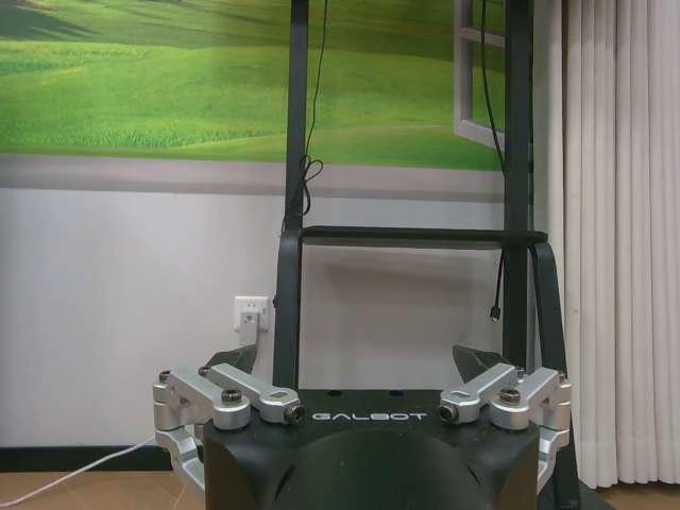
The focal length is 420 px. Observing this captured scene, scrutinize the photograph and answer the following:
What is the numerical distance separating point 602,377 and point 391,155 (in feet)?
2.421

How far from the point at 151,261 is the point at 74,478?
21.03 inches

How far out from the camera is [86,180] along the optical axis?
3.357 feet

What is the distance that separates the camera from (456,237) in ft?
2.557

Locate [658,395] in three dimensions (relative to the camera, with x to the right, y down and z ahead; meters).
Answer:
(0.760, 0.322, 0.966)

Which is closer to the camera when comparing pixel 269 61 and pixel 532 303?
pixel 532 303

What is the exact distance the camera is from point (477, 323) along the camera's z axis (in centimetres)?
109.7

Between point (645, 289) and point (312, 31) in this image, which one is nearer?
point (645, 289)

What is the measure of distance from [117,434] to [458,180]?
1.080m

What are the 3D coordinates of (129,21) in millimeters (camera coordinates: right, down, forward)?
(-517, -598, 1038)

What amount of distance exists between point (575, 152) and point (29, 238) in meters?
1.334

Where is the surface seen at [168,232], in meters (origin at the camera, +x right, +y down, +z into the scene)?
(-0.415, -0.066, 1.037)

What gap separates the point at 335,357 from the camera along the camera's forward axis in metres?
1.066

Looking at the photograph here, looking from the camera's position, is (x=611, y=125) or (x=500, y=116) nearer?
(x=611, y=125)

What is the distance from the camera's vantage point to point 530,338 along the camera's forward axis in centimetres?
97.6

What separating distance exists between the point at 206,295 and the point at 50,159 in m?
0.509

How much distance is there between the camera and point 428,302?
1087 mm

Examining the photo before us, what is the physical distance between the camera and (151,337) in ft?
3.381

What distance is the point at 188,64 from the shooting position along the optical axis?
3.436 feet

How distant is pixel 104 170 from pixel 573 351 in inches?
47.51

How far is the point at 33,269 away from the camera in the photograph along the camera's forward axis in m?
1.011
